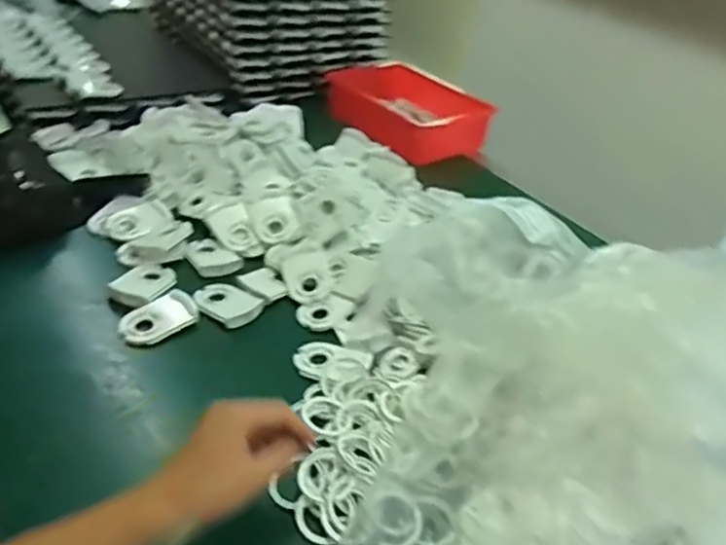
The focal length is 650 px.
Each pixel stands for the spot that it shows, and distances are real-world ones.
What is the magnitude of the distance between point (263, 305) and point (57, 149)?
499mm

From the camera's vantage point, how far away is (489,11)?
6.122 feet

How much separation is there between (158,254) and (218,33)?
2.098 feet

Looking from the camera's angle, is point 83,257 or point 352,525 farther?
point 83,257

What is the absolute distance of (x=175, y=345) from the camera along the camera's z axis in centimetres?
73.6

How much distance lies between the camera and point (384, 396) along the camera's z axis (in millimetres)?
674

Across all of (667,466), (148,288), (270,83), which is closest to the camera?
(667,466)

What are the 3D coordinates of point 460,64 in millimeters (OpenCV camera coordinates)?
(300, -638, 2005)

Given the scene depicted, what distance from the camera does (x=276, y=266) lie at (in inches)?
33.75

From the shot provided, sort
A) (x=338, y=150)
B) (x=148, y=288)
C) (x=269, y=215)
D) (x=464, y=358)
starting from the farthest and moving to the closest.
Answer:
(x=338, y=150) > (x=269, y=215) > (x=148, y=288) > (x=464, y=358)

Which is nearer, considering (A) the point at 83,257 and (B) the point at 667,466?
(B) the point at 667,466

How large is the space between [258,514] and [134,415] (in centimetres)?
15.9

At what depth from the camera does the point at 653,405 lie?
537 mm

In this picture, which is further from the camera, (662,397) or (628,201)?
(628,201)

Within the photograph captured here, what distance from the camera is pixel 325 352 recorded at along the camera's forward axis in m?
0.741

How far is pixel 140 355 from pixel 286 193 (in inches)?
13.51

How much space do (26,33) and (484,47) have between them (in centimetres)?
122.8

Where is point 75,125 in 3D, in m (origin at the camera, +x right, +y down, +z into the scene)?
(-0.491, -0.252, 1.115)

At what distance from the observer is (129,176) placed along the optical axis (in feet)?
3.210

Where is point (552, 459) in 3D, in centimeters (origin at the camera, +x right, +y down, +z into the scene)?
(16.1, 16.0, 55.6)

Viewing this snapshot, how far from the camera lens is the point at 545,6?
5.990 feet

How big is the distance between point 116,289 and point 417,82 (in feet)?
3.116

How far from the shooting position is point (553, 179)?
2.191 m
